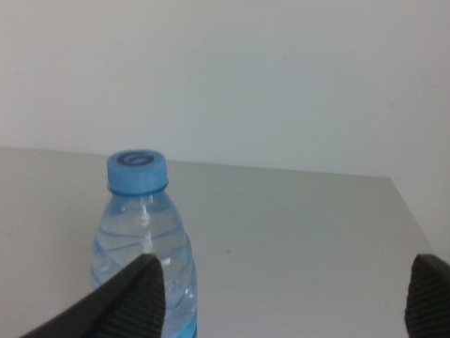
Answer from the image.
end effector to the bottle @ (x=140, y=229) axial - 11cm
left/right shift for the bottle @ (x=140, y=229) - 8cm to the left
